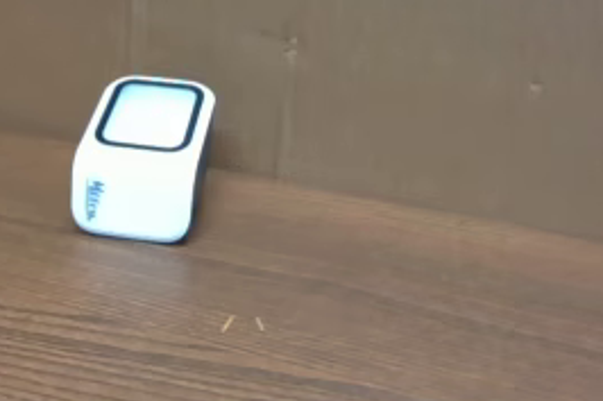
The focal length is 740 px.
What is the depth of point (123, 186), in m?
0.52
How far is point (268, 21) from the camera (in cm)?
61.6
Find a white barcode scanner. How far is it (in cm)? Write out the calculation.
Location: (146, 134)
Edges: (78, 148), (206, 167)
Size in the image = √((206 − 78)² + (167 − 148)²) = 129 px
True size ≈ 9.4 cm
Distance from the camera = focal length × true size / size in the image = 740 × 9.4 / 129 = 53.9 cm
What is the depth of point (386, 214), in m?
0.61
